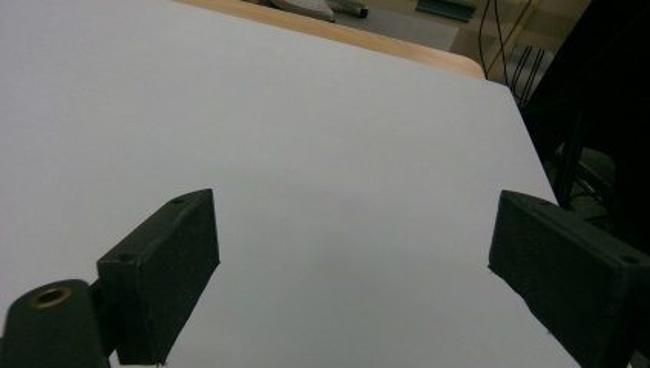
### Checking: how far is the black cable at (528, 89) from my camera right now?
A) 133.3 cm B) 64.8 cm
A

